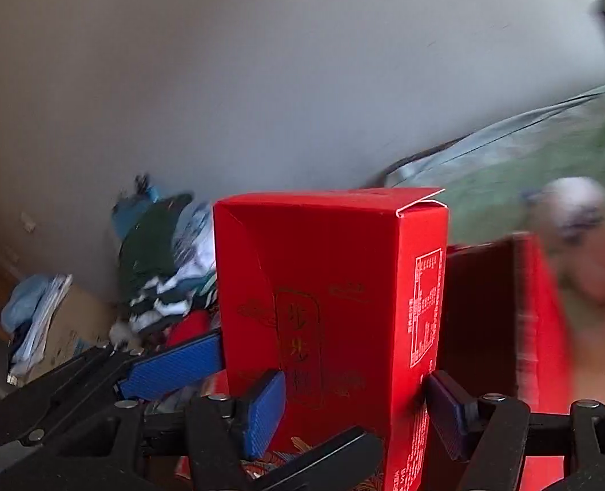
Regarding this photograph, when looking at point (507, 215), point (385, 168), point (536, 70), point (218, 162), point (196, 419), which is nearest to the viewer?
point (196, 419)

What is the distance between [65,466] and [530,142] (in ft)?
1.817

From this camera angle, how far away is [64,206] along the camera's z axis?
3.956 feet

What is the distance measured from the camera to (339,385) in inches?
5.03

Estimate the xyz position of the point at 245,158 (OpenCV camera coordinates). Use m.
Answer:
(-0.113, -0.168, 0.813)

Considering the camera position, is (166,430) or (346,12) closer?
(166,430)

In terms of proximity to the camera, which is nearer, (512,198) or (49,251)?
(512,198)

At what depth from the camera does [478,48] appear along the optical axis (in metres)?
0.499

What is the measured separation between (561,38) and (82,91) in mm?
914

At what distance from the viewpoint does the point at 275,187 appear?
0.841 m

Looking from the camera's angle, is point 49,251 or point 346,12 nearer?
point 346,12

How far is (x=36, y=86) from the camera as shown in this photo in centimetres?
85.5

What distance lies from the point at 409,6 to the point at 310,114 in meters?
0.253

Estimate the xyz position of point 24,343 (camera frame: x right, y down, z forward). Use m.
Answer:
(-0.827, 0.268, 1.037)

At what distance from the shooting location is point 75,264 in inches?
58.96

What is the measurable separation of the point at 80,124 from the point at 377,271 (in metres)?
1.009

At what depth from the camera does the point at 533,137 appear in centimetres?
47.3

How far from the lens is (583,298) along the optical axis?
0.946ft

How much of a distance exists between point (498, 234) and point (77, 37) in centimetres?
85.1

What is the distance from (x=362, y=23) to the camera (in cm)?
53.8

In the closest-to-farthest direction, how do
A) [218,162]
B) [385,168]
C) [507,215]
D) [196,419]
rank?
[196,419] → [507,215] → [385,168] → [218,162]

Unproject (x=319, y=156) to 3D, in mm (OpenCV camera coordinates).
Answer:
(28, -157, 747)
